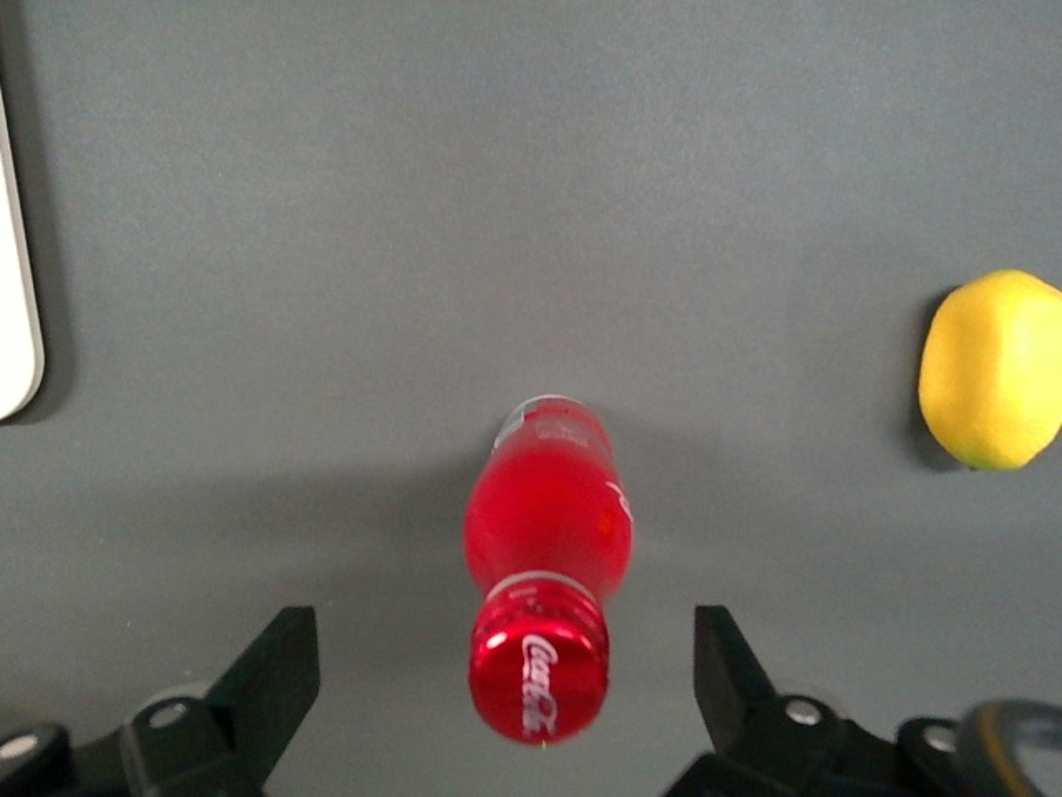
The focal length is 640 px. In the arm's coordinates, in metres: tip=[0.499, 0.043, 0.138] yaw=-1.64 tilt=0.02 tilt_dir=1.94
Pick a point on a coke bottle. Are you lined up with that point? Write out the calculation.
Coke bottle: pixel (545, 548)
Where the gripper would land: (498, 619)
Offset right in the picture ≈ 0.012 m
Offset up in the picture ≈ 0.016 m
Picture right, in the arm's axes = (cos(yaw), sin(yaw)) = (cos(-1.64), sin(-1.64)) = (-0.069, -0.998)
Picture up, in the arm's axes = (-sin(yaw), cos(yaw)) = (0.998, -0.069)
Move = offset right × picture right + offset up × picture up = 0.012 × (-0.069, -0.998) + 0.016 × (0.998, -0.069) = (0.015, -0.013) m
Goal = tip + move = (0.499, 0.043) + (0.015, -0.013) = (0.514, 0.030) m
Length of the move = √(0.015² + (-0.013)²) = 0.01985 m
Lined up (within 0.02 m)? 0.01985 < 0.02, so yes
